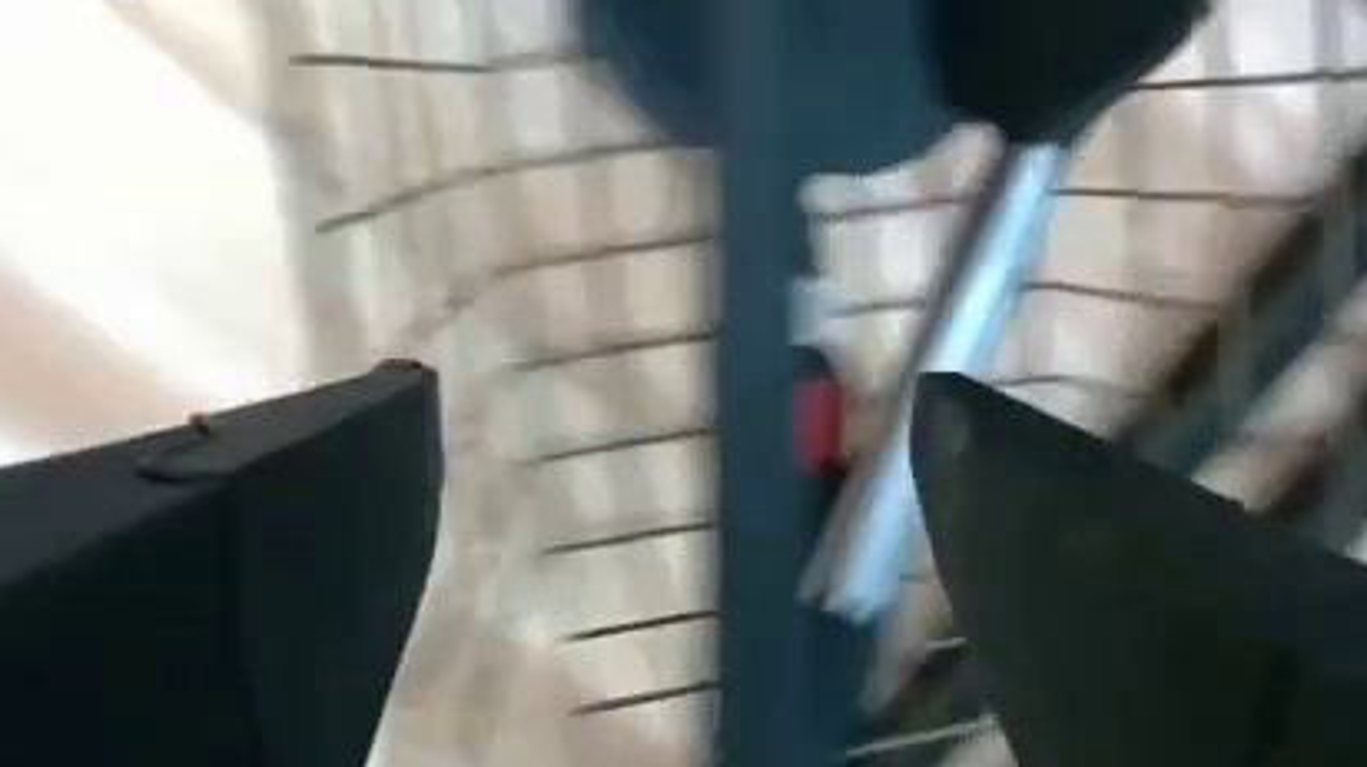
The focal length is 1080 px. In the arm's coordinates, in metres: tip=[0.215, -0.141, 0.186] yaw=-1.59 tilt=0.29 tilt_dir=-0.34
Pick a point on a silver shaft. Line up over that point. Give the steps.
Silver shaft: pixel (857, 572)
Spot straight below the gripper: (557, 238)
Offset right in the image ≈ 0.047 m
Offset up in the image ≈ -0.050 m
Image right, in the arm's axes = (cos(yaw), sin(yaw)) = (cos(-1.59), sin(-1.59)) = (-0.019, -1.000)
Image up, in the arm's axes = (-sin(yaw), cos(yaw)) = (1.000, -0.019)
Move = offset right · image right + offset up · image up = 0.047 · (-0.019, -1.000) + (-0.050) · (1.000, -0.019) = (-0.051, -0.046) m
Goal = tip + move = (0.215, -0.141) + (-0.051, -0.046) = (0.164, -0.187) m
Length of the move = √((-0.051)² + (-0.046)²) = 0.069 m
Lined up to begin with (within 0.02 m)? 0.069 ≥ 0.02, so no
